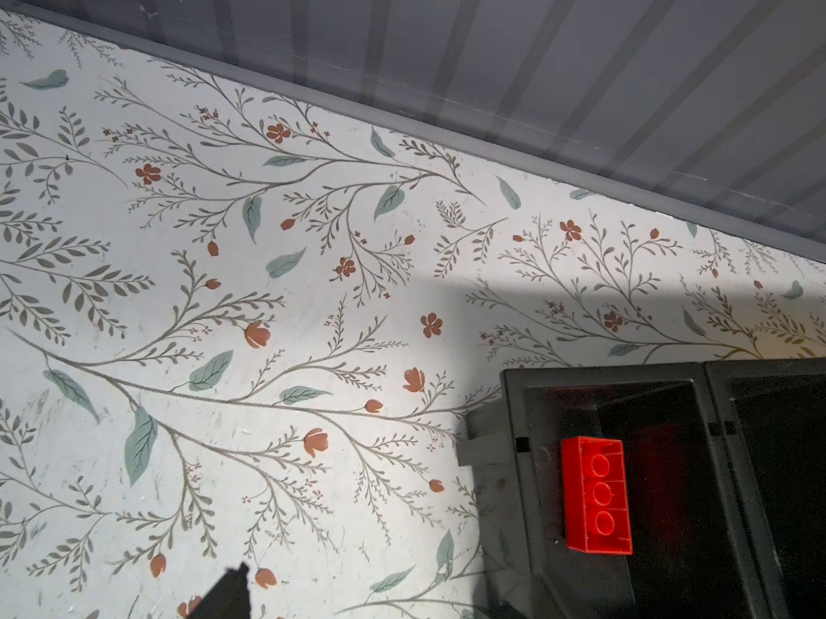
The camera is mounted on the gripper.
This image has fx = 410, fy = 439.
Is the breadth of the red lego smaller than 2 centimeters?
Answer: nope
